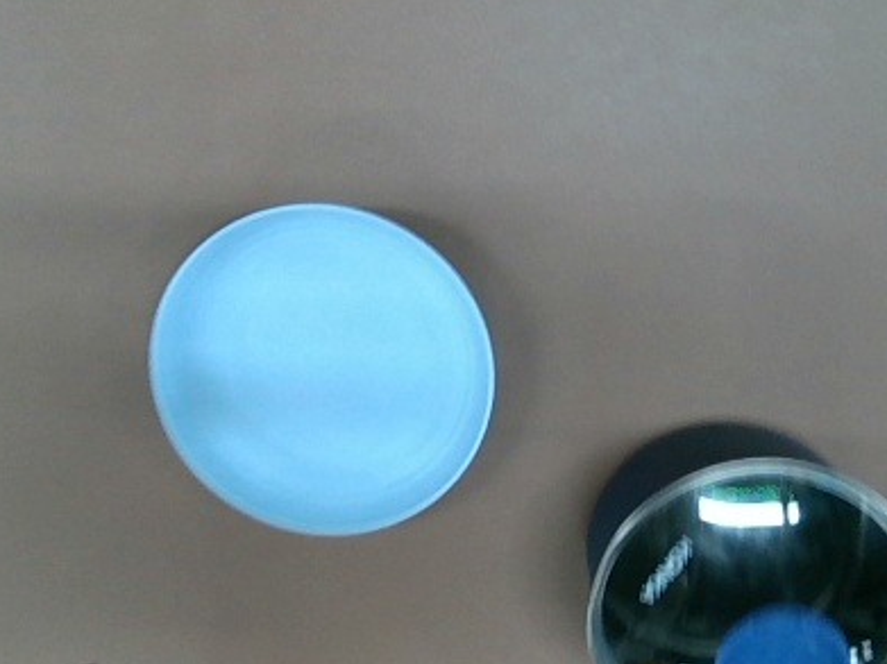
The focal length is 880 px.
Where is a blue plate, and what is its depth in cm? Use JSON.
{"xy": [320, 365], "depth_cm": 52.2}
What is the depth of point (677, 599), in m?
0.43
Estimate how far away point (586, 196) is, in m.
0.48
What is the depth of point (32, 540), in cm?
57.0
